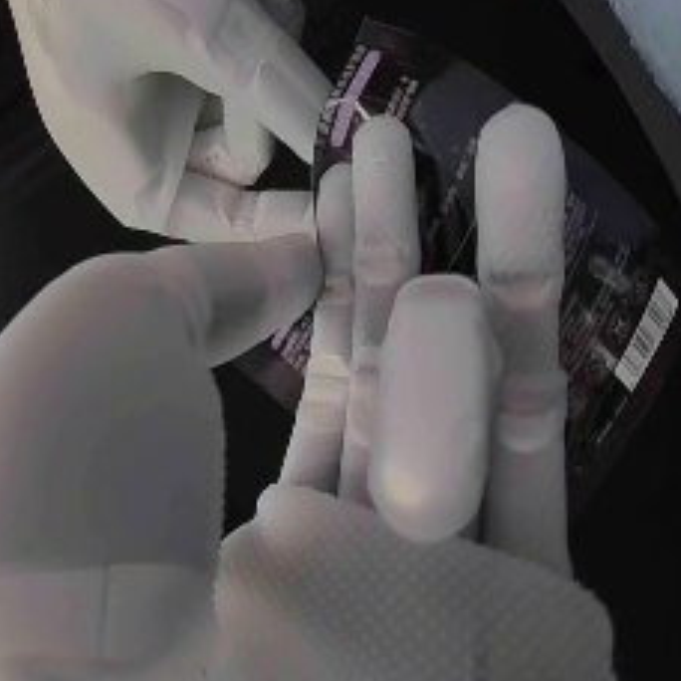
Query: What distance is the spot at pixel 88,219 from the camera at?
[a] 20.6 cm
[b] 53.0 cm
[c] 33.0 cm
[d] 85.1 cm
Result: [d] 85.1 cm
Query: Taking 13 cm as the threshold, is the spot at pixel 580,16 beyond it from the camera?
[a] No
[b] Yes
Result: [b] Yes
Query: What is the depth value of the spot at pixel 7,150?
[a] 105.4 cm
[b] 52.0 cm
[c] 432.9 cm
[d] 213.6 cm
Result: [a] 105.4 cm
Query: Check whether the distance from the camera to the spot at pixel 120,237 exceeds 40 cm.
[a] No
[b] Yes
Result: [b] Yes
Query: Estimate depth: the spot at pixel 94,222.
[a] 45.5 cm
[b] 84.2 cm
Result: [b] 84.2 cm
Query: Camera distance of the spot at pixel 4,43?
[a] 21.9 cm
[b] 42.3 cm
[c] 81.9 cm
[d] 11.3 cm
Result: [c] 81.9 cm
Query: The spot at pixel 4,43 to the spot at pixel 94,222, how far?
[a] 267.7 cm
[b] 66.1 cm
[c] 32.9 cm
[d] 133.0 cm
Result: [b] 66.1 cm
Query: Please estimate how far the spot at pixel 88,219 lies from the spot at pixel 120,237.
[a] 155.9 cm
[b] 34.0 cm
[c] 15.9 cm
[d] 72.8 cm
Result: [c] 15.9 cm
